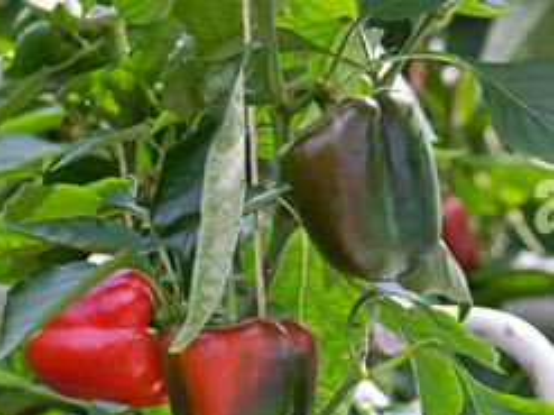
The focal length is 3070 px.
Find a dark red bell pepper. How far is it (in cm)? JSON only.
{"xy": [366, 185], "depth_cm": 160.4}
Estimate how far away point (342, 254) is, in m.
1.62
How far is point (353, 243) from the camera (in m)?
1.61
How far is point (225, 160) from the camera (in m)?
1.53
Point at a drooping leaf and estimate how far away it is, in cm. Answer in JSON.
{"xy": [218, 218], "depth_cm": 151.2}
